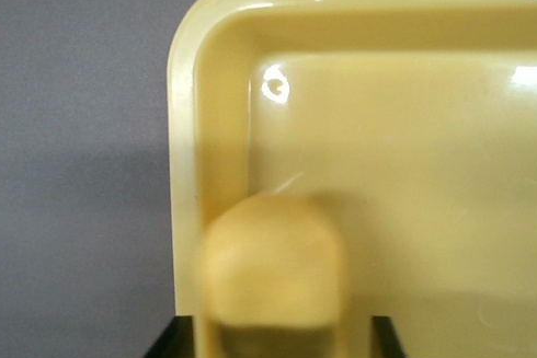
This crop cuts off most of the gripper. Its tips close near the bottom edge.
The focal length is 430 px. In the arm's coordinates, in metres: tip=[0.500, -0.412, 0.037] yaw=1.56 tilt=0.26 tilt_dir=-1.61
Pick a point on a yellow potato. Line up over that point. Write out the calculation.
Yellow potato: pixel (272, 269)
Going straight down, the gripper lands at: (284, 350)
Gap right in the picture: about -0.002 m
Gap up in the picture: about 0.033 m
Picture right, in the arm's axes = (cos(yaw), sin(yaw)) = (cos(1.56), sin(1.56)) = (0.011, 1.000)
Picture up, in the arm's axes = (-sin(yaw), cos(yaw)) = (-1.000, 0.011)
Move = gap right * picture right + gap up * picture up = -0.002 * (0.011, 1.000) + 0.033 * (-1.000, 0.011) = (-0.033, -0.002) m
Goal = tip + move = (0.500, -0.412) + (-0.033, -0.002) = (0.467, -0.414) m
Distance to move = sqrt((-0.033)^2 + (-0.002)^2) = 0.033 m
Lined up to begin with (within 0.02 m)? 0.033 >= 0.02, so no
